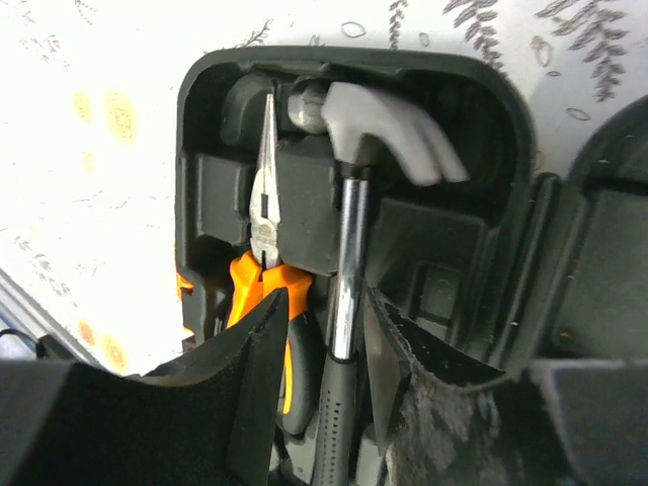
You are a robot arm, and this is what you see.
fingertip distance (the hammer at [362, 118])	6.5 centimeters.
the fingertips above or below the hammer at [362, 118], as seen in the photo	Below.
